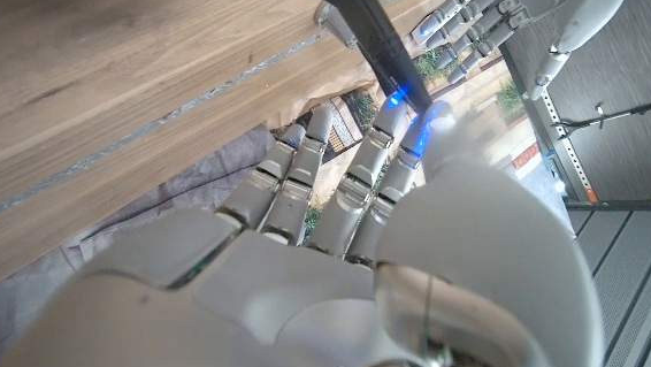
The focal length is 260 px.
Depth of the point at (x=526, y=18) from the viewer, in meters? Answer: 0.284 m.
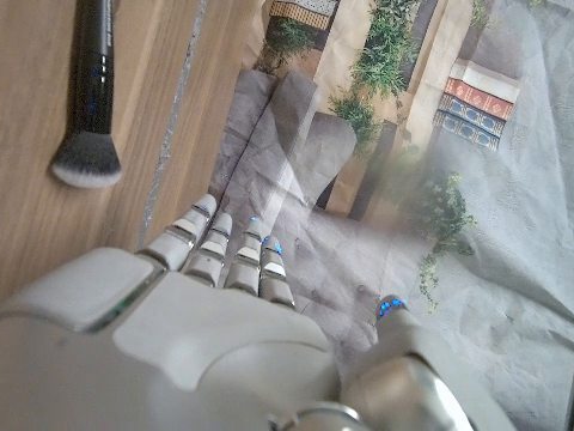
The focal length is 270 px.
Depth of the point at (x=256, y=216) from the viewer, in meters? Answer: 0.533 m.
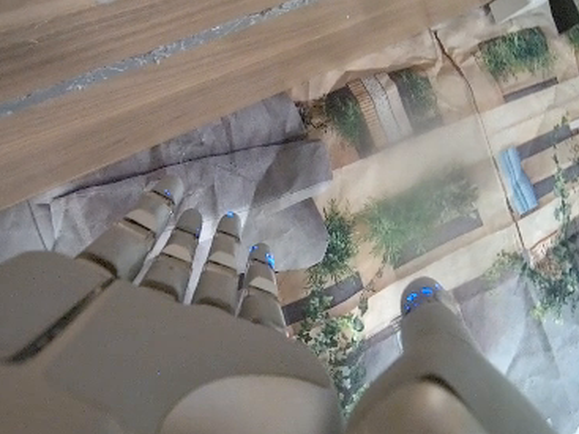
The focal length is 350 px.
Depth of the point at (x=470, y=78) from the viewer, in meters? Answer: 0.751 m.
